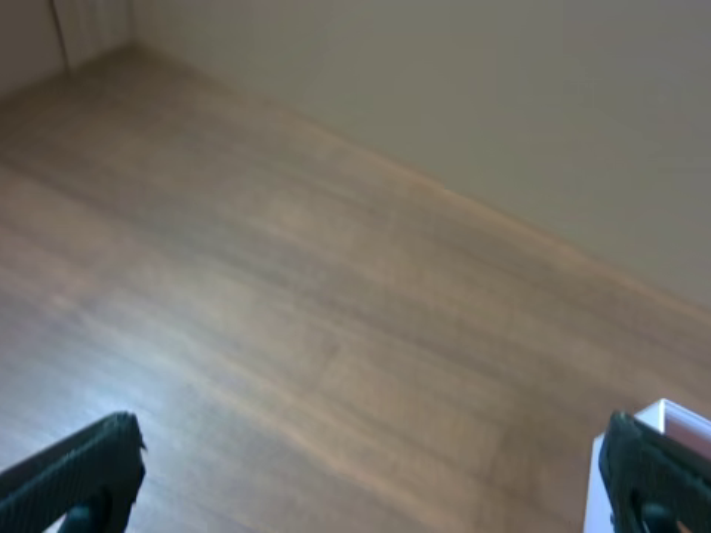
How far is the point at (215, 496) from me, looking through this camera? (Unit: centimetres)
34.2 centimetres.
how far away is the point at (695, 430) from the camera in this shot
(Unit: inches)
Looks like 14.4 inches.
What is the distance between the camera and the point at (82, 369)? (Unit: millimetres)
That's 381 millimetres.
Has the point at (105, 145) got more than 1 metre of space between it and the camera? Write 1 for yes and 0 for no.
0
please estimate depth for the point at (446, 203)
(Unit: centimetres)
Maybe 60.2 centimetres.
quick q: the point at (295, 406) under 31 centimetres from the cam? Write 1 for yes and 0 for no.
0
